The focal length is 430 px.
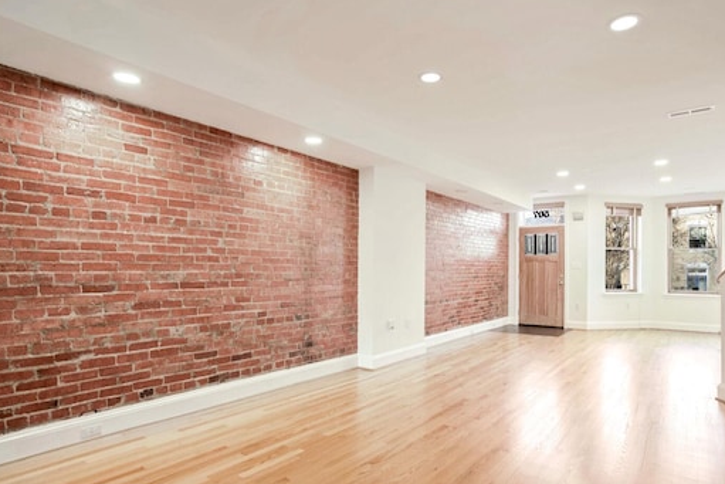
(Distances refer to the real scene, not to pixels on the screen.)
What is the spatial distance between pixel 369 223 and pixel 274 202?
1263mm

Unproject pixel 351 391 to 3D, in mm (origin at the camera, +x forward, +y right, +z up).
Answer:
(4140, -105, -1465)

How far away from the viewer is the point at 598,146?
518 centimetres

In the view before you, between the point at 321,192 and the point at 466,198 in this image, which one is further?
the point at 466,198

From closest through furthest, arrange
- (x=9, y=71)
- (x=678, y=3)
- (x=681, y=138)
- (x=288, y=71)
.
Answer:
(x=678, y=3) → (x=9, y=71) → (x=288, y=71) → (x=681, y=138)

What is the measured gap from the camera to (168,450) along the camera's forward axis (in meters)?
2.82

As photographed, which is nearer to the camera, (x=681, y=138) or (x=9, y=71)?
(x=9, y=71)

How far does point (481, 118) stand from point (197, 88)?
2.66m

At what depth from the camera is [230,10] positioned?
8.89 ft

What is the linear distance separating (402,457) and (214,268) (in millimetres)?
2238

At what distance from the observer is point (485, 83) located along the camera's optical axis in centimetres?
351

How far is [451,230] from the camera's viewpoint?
716cm

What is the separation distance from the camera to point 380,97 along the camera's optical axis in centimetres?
391

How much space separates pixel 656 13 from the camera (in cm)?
248

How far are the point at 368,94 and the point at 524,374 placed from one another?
11.3 ft

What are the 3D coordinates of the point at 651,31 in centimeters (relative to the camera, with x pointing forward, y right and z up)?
(268, 183, 132)

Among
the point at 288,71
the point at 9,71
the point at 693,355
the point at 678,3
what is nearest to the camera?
the point at 678,3

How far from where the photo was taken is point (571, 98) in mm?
3754

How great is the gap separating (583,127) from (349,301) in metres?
3.23

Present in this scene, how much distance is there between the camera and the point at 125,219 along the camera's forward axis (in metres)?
3.31

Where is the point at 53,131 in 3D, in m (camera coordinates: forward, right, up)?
(3.00, -2.02, 0.72)

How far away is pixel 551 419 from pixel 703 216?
23.8 feet

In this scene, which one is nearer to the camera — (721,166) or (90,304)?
(90,304)
